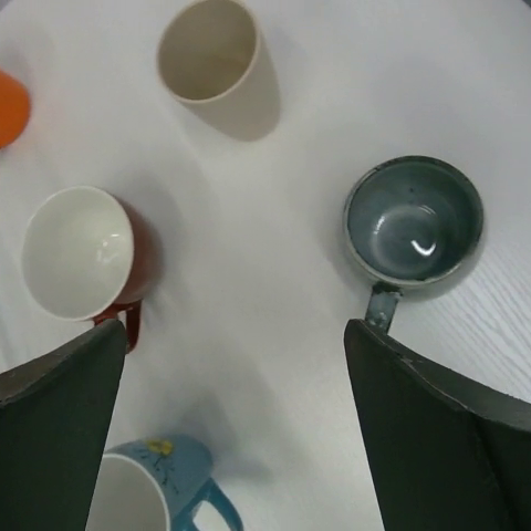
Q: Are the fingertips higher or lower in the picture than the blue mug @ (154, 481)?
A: higher
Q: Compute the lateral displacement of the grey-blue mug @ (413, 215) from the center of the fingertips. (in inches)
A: 5.3 inches right
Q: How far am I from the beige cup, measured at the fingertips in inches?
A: approximately 10.8 inches
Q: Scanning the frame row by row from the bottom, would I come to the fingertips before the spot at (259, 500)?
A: no
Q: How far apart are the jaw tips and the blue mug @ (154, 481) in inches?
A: approximately 7.2 inches
